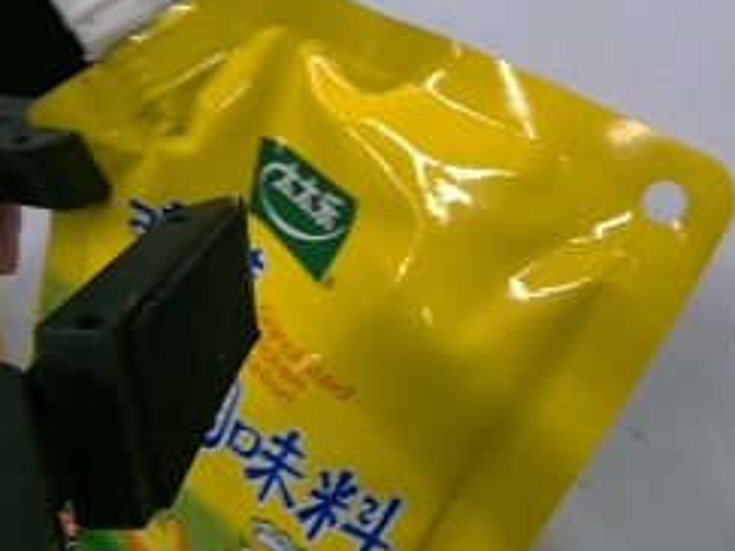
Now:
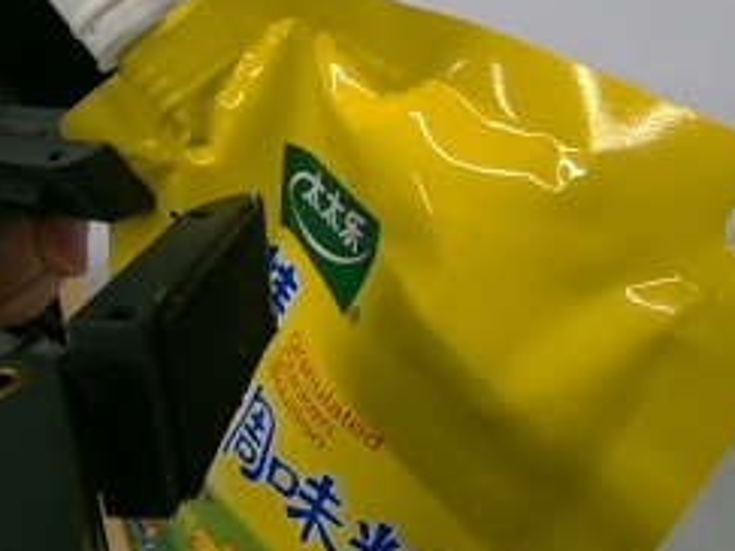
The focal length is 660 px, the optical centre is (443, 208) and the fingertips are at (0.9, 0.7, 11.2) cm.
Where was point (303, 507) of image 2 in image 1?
[264, 465]
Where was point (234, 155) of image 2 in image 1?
[211, 145]
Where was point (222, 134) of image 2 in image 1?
[202, 125]
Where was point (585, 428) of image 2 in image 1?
[526, 372]
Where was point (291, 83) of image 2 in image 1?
[274, 84]
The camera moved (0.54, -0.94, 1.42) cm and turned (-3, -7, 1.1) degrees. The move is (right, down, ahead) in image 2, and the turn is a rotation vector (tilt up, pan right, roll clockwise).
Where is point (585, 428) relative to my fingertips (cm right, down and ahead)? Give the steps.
Same point in image 1: (526, 372)
Lens distortion: small
With the camera's turn undone = (526, 372) rotated by (3, 7, -1.1) degrees = (611, 337)
Shift in y = 337 - 428 = -91 px
Pixels from centre = 337 - 208 = 129 px
Depth = (focal length * move down - pixels from centre * move ahead) / shift = (660 * (-0.94) - 129 * 1.42) / (-91) = (-620.4 - 183.18) / (-91) = -803.58 / (-91) = 8.8 cm
Right of the camera = (x - centre x) * depth / focal length = (585 - 443) * 8.8 / 660 = 1.9 cm
Down from the camera = (y - centre y) * depth / focal length = (428 - 208) * 8.8 / 660 = 2.9 cm
Offset = (right, down, depth) - fingertips = (1.9, 2.9, 8.8) - (0.9, 0.7, 11.2) = (1.0, 2.2, -2.4) cm
Would the fingertips close on that exact spot? maybe
